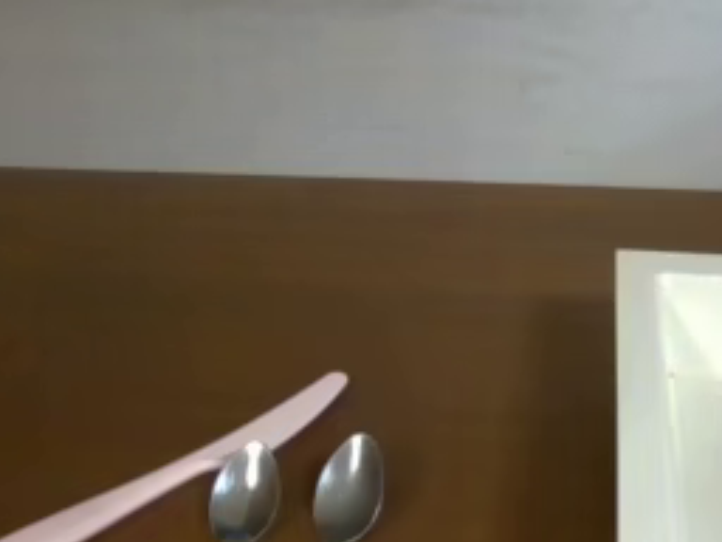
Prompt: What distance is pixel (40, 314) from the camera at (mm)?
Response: From the viewpoint of this photo, pixel (40, 314) is 514 millimetres away.

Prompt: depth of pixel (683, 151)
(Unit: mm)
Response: The estimated depth of pixel (683, 151) from the camera is 579 millimetres.

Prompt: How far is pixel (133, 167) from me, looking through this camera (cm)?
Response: The range from the camera to pixel (133, 167) is 68.9 centimetres.

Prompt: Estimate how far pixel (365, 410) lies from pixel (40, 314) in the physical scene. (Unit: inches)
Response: The real-world distance between pixel (40, 314) and pixel (365, 410) is approximately 8.2 inches.

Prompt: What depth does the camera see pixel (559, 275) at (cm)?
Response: Pixel (559, 275) sits 50.5 centimetres from the camera.

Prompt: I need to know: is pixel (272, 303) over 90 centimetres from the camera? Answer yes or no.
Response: no

